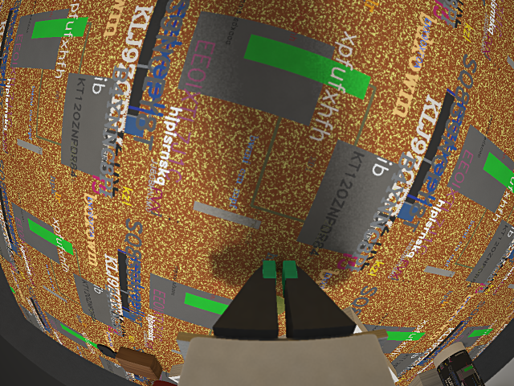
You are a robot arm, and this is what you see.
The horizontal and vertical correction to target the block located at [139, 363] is 15 centimetres to the left and 15 centimetres down.
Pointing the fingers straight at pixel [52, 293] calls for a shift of 27 centimetres to the left and 8 centimetres down.
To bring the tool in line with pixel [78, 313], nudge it left.
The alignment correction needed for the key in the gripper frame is 21 centimetres to the left and 17 centimetres down.
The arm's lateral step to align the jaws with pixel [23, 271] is 32 centimetres to the left.
